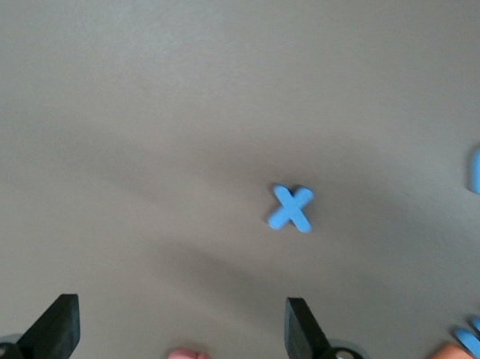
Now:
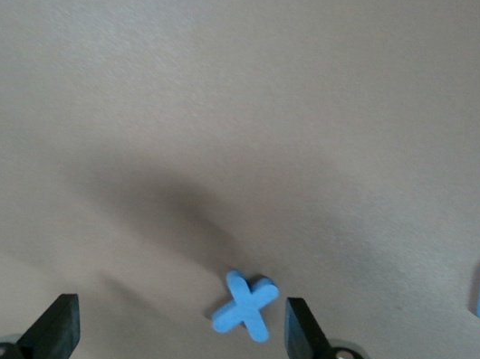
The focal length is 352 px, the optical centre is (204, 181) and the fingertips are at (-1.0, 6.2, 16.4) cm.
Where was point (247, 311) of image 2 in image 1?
[292, 211]
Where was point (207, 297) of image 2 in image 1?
[263, 207]
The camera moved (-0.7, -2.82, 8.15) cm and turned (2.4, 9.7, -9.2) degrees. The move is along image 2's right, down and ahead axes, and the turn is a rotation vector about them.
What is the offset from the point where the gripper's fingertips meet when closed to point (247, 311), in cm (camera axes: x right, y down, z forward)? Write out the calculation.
Match in image 1: (292, 211)
Lens distortion: small
With the camera's turn undone = (292, 211) rotated by (-2.4, -9.7, 9.2) degrees = (224, 234)
Shift in y = 234 − 311 = -77 px
Pixels from centre = 234 − 181 = 53 px
Depth = (focal length × move down − pixels from centre × move ahead) ÷ shift = (352 × (-2.82) − 53 × 8.15) ÷ (-77) = (-992.64 − 431.95) ÷ (-77) = -1424.59 ÷ (-77) = 18.5 cm
Right of the camera = (x − centre x) × depth ÷ focal length = (247 − 204) × 18.5 ÷ 352 = 2.3 cm
Down from the camera = (y − centre y) × depth ÷ focal length = (311 − 181) × 18.5 ÷ 352 = 6.8 cm
Offset = (right, down, depth) − fingertips = (2.3, 6.8, 18.5) − (-1.0, 6.2, 16.4) = (3.3, 0.6, 2.1) cm
If I closed now, would that point be between the fingertips? no
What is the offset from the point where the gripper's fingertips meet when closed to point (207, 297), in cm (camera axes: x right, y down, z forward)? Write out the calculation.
Match in image 1: (263, 207)
Lens distortion: small
With the camera's turn undone = (263, 207) rotated by (-2.4, -9.7, 9.2) degrees = (197, 226)
Shift in y = 226 − 297 = -71 px
Pixels from centre = 226 − 181 = 45 px
Depth = (focal length × move down − pixels from centre × move ahead) ÷ shift = (352 × (-2.82) − 45 × 8.15) ÷ (-71) = (-992.64 − 366.75) ÷ (-71) = -1359.39 ÷ (-71) = 19.1 cm
Right of the camera = (x − centre x) × depth ÷ focal length = (207 − 204) × 19.1 ÷ 352 = 0.2 cm
Down from the camera = (y − centre y) × depth ÷ focal length = (297 − 181) × 19.1 ÷ 352 = 6.3 cm
Offset = (right, down, depth) − fingertips = (0.2, 6.3, 19.1) − (-1.0, 6.2, 16.4) = (1.2, 0.1, 2.7) cm
If I closed now, would that point be between the fingertips? no
